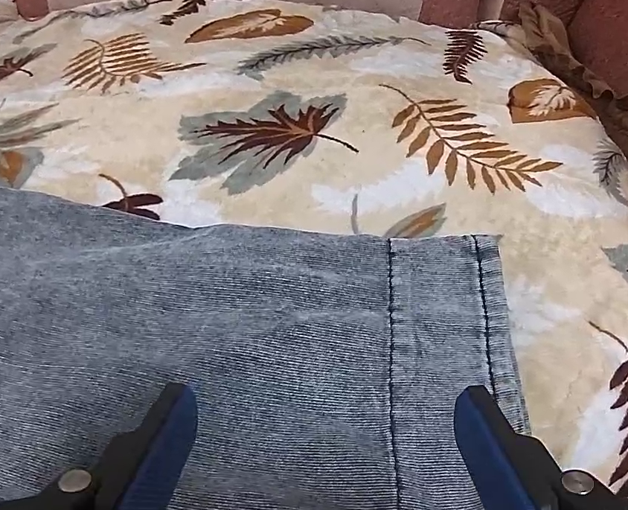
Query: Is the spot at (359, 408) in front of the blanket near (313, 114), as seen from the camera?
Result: yes
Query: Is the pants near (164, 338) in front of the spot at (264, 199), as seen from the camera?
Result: yes
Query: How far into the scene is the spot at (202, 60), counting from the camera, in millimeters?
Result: 454
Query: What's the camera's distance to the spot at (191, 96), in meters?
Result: 0.398
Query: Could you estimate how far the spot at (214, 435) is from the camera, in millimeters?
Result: 187
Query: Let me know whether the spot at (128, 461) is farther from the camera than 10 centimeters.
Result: no
